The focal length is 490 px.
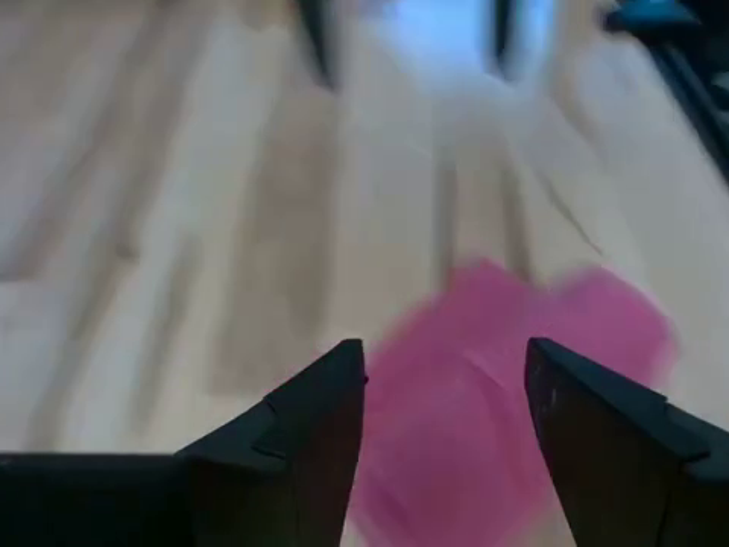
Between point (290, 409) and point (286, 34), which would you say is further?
point (286, 34)

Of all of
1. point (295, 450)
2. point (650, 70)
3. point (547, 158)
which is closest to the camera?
point (295, 450)

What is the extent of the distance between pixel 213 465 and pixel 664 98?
0.321 meters

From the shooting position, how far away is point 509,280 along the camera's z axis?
0.684 ft

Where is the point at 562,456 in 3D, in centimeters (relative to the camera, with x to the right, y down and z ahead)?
(3.4, 3.2, 8.3)

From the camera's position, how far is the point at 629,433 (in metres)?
0.062

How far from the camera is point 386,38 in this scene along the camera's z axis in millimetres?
340

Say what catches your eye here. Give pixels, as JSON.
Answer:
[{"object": "bandage", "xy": [459, 382]}]

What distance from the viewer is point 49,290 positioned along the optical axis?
227 millimetres

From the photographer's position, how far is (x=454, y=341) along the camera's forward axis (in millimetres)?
190

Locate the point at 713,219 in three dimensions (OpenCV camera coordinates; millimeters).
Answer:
(162, -25, 220)

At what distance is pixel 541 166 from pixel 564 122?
0.041 meters

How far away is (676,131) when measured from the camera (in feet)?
0.845

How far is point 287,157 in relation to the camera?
27.1 centimetres

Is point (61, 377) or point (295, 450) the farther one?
point (61, 377)

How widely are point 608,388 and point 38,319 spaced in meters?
0.230

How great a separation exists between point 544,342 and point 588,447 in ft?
0.091

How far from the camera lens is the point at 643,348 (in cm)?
18.1
